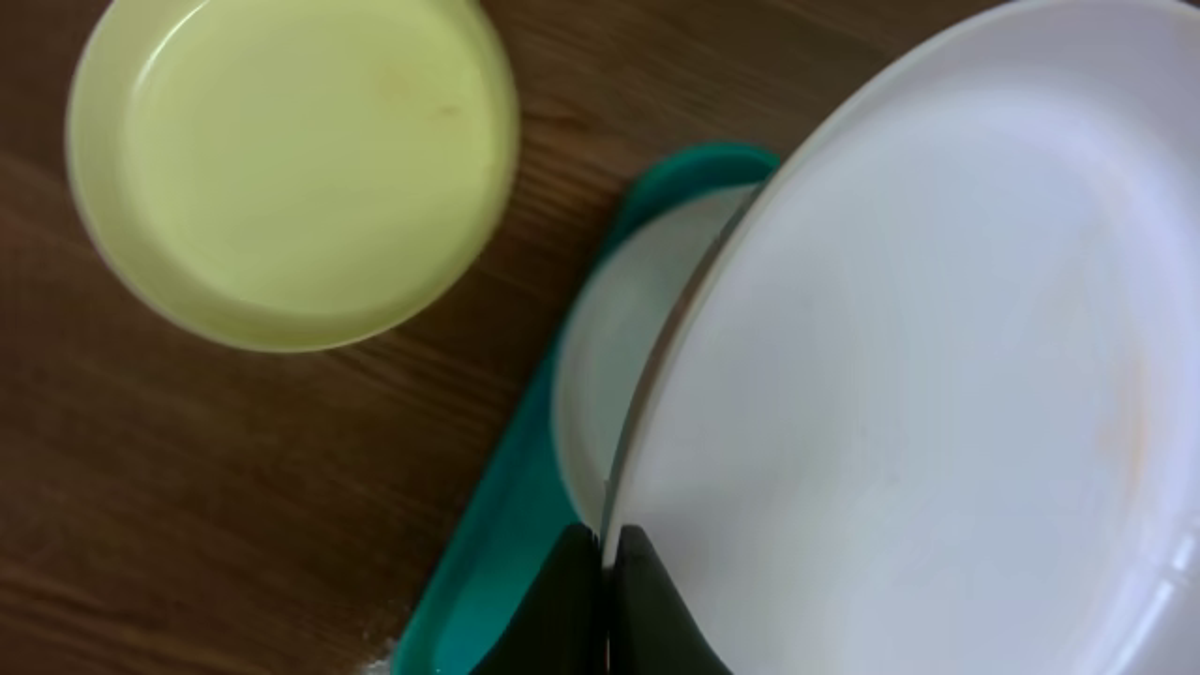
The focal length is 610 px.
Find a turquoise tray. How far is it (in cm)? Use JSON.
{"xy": [492, 516], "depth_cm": 27.2}
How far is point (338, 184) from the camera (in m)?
0.274
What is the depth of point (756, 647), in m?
0.113
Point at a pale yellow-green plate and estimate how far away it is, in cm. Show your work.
Position in the image: (291, 160)
Endpoints: (68, 176), (512, 176)
Span in the image = 512 - 68 = 444 px
Physical span ≈ 18.8 cm
Distance = focal length * physical span / span in the image = 610 * 18.8 / 444 = 25.8 cm
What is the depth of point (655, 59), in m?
0.279
